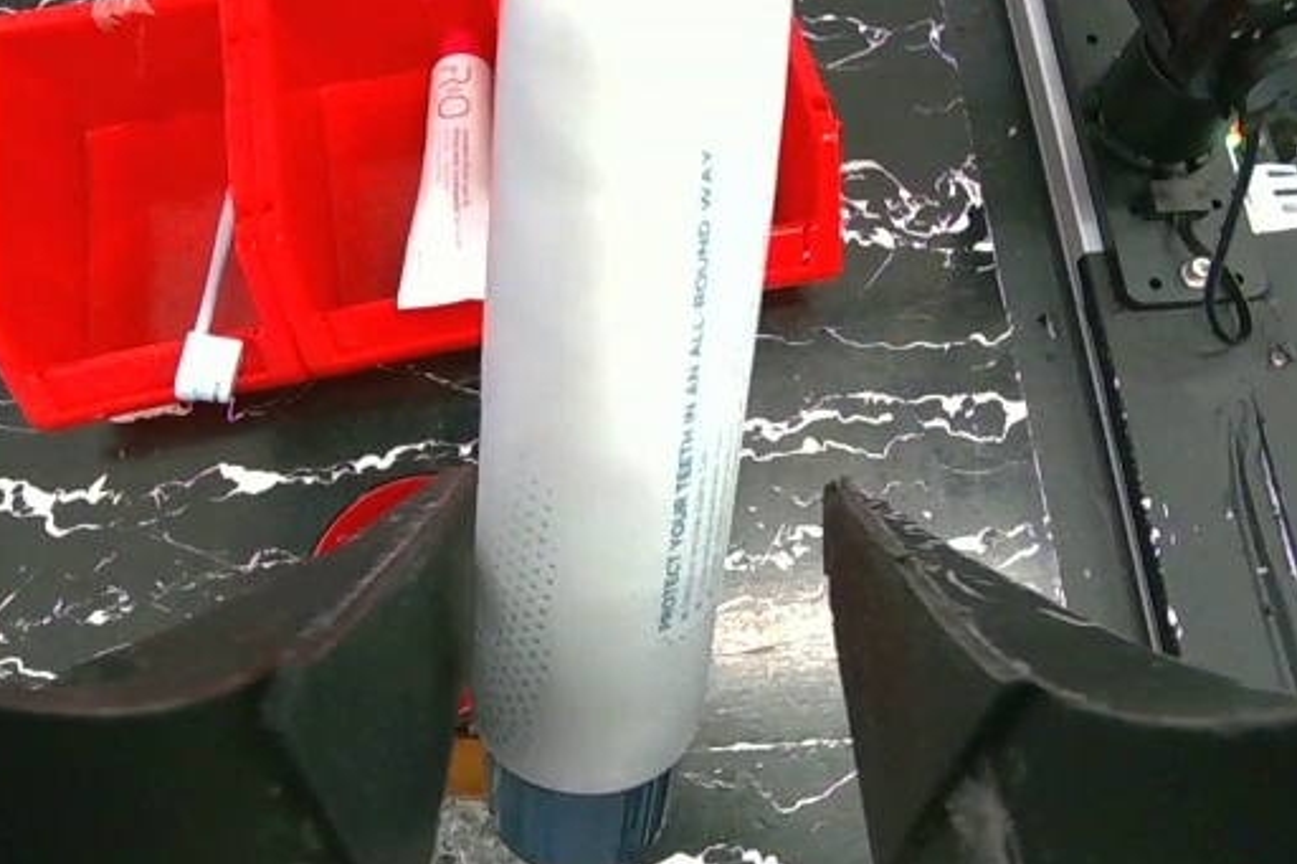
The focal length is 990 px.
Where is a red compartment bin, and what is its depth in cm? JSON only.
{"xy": [100, 110], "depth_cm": 49.4}
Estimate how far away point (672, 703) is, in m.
0.114
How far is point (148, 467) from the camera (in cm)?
45.0
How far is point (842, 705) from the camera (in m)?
0.413
